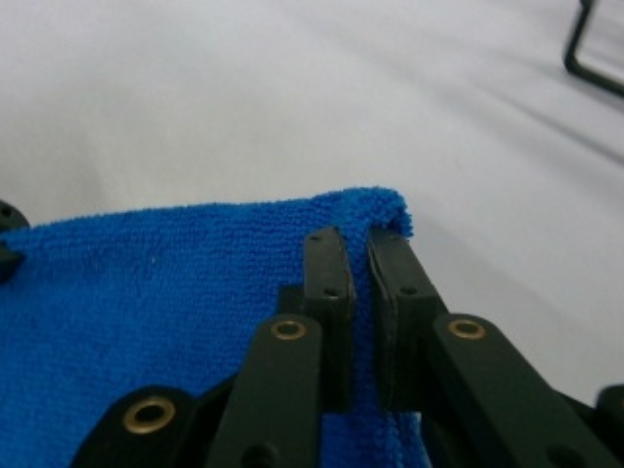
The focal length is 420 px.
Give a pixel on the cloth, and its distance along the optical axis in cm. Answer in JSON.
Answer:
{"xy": [143, 312], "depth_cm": 12.6}

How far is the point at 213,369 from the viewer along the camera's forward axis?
10.9cm

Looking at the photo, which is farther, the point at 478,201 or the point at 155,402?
the point at 478,201

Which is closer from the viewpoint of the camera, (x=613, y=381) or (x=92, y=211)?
(x=613, y=381)

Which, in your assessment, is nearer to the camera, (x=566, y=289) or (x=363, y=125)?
(x=566, y=289)

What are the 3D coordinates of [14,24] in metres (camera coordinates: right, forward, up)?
(-0.178, 0.251, 0.125)

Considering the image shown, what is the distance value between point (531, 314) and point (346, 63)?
0.126m

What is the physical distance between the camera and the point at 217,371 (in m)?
0.108

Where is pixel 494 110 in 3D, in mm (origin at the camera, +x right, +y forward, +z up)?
(68, 158, 46)

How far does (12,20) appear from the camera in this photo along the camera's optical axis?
0.834 ft

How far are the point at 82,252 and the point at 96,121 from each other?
88 mm

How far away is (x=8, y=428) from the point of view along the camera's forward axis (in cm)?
11.0

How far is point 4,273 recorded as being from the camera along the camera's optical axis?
0.126m

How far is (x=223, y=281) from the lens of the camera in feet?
0.406

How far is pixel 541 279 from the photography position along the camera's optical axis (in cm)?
12.4

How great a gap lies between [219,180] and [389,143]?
66 millimetres

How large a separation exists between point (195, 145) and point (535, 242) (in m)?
0.132

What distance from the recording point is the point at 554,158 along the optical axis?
5.63 inches
